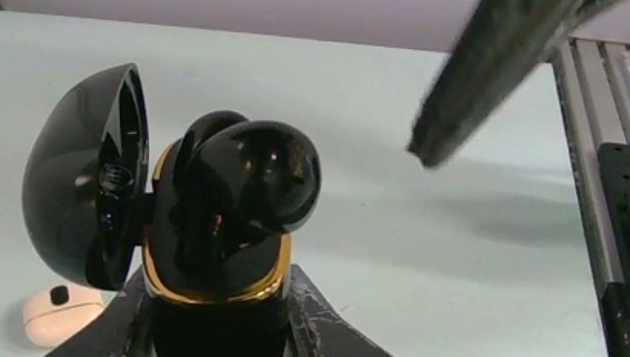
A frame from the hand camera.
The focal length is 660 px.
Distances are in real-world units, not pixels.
- the spot at 123,200 / the spot at 586,128 distance: 0.626 m
- the spot at 520,196 camera range: 0.577 m
- closer to camera (the spot at 586,128 vs the spot at 182,214): The spot at 182,214
- d(the spot at 547,340, the spot at 182,214): 0.417 m
